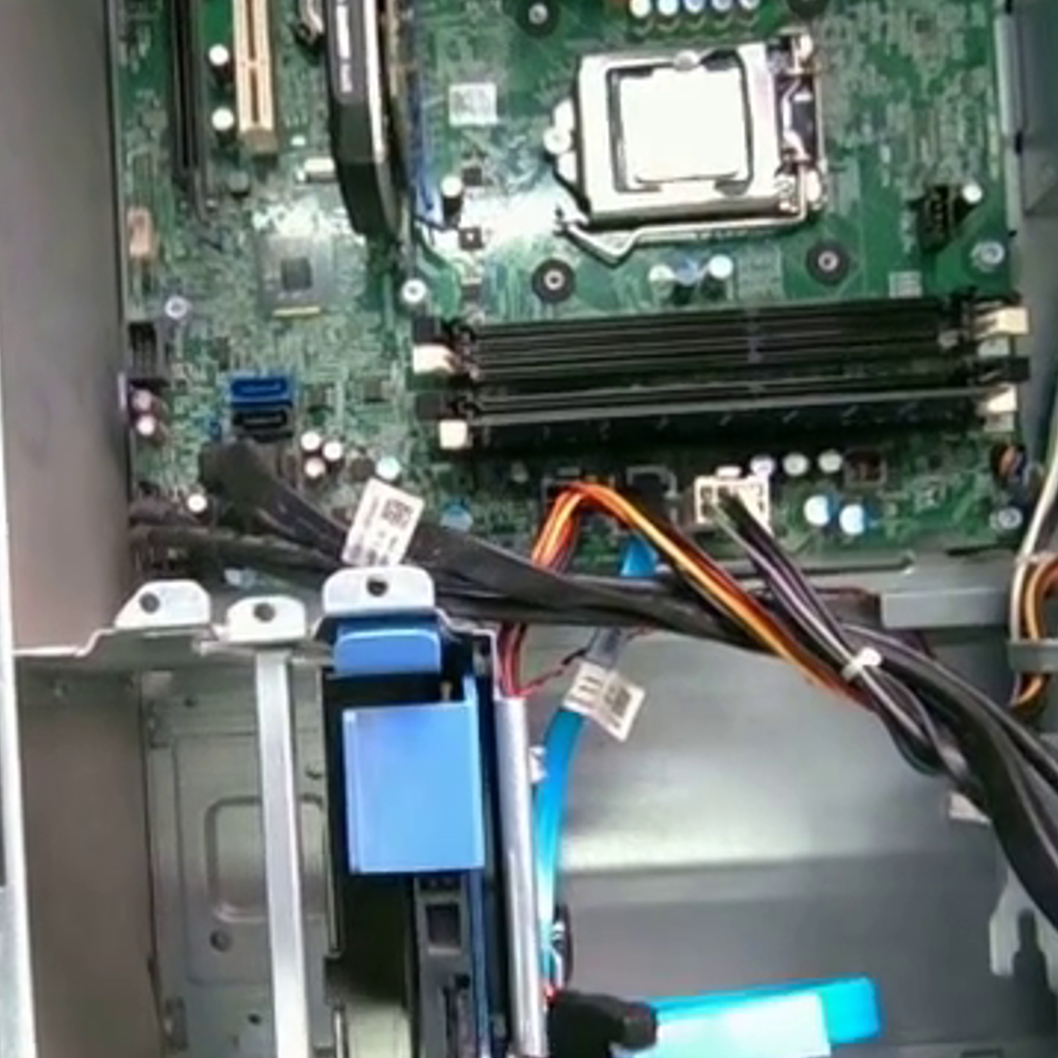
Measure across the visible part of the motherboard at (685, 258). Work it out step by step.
Real size ≈ 24.3 cm
Endpoints: (125, 258), (1012, 258)
Size in pixels = 1012 − 125 = 887 px
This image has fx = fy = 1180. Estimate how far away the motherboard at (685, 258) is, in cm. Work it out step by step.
Depth = focal length × real size ÷ size in pixels = 1180 × 24.3 ÷ 887 = 32.3 cm
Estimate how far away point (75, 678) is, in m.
0.278
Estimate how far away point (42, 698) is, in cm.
25.8
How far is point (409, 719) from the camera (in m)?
0.184
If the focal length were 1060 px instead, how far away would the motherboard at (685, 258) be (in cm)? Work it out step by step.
Depth = focal length × real size ÷ size in pixels = 1060 × 24.3 ÷ 887 = 29.0 cm
